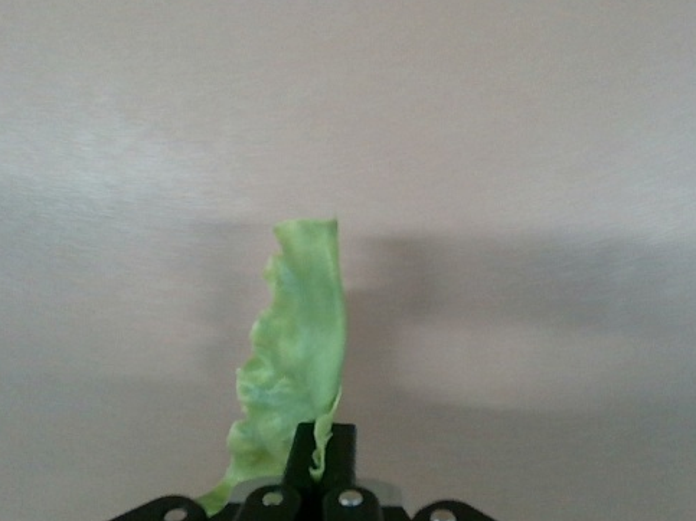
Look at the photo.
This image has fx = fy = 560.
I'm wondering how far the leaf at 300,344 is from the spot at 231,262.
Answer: 5.5 centimeters
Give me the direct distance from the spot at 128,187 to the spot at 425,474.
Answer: 14.5 centimeters
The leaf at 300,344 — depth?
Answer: 15.4 centimeters
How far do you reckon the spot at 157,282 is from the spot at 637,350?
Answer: 17.1 centimeters
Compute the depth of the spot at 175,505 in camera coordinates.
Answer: 11.3 centimeters
